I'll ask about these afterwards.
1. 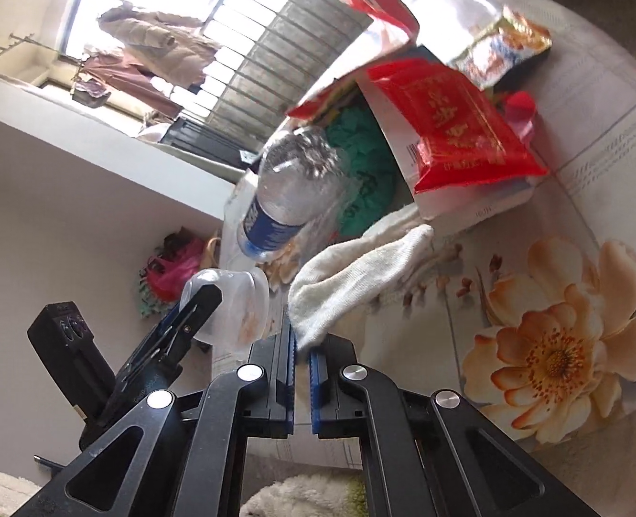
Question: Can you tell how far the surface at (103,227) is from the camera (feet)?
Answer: around 4.4ft

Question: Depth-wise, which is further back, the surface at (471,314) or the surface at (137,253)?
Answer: the surface at (137,253)

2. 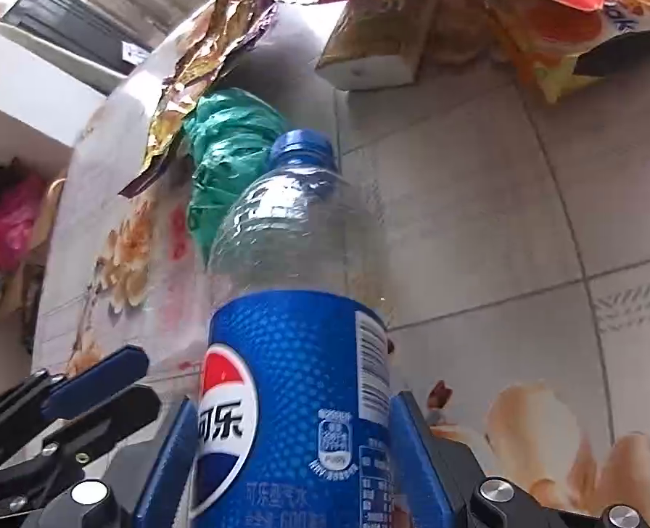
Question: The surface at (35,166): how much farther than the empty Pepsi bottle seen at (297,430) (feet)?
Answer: around 3.6ft

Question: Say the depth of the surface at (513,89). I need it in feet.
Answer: around 0.6ft

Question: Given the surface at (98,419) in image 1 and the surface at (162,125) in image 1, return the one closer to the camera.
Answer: the surface at (98,419) in image 1

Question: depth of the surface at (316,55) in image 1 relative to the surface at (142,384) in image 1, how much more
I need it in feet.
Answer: around 5.8ft

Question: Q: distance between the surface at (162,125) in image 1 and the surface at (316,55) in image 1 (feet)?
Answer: around 4.6ft

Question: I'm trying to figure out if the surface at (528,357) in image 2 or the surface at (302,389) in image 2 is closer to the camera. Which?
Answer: the surface at (302,389) in image 2

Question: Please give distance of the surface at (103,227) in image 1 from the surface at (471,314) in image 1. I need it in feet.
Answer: around 5.8ft

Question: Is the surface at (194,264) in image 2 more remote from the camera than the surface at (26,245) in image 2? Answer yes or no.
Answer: no

